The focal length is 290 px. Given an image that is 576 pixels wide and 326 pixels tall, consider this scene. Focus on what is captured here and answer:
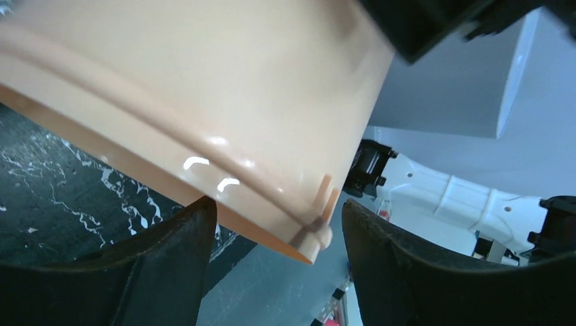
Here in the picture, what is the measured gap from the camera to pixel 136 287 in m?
0.07

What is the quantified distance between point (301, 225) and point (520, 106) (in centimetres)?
62.9

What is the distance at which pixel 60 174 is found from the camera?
25.8 cm

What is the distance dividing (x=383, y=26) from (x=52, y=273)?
14.3 cm

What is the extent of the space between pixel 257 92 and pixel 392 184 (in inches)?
13.97

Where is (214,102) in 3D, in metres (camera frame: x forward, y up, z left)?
(0.104, 0.023, 0.024)

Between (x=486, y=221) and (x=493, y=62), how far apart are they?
194 millimetres

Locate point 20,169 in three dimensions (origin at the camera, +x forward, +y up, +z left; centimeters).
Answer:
(23.7, -0.3, 21.4)

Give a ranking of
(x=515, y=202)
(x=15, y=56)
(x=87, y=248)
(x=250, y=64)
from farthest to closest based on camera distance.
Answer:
(x=515, y=202) → (x=87, y=248) → (x=250, y=64) → (x=15, y=56)

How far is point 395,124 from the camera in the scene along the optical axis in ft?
1.38

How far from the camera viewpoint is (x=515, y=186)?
62.1 centimetres

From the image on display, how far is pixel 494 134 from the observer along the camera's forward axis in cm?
34.6

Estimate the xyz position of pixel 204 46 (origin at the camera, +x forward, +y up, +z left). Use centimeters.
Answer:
(10.3, 4.2, 2.7)

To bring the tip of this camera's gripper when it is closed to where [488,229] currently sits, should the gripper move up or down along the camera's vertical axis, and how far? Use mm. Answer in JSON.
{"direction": "down", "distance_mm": 63}

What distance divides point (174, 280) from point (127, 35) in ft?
0.26

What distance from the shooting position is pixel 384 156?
17.35 inches

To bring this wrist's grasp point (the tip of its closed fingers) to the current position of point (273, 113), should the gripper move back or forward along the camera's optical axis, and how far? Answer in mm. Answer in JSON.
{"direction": "back", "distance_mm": 31}

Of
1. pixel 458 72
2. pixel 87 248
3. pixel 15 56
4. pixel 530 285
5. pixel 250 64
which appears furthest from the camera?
pixel 458 72

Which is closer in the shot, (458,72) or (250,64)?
(250,64)

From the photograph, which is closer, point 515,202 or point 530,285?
point 530,285

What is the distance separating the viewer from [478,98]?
0.32 m

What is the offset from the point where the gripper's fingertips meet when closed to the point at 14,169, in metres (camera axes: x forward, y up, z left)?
(0.084, 0.015, 0.214)

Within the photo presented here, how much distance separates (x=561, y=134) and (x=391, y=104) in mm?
384

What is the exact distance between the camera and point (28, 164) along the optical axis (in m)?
0.24

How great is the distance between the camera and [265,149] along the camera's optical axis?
0.382 ft

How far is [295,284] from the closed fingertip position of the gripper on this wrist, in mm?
540

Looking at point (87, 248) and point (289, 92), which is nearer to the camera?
point (289, 92)
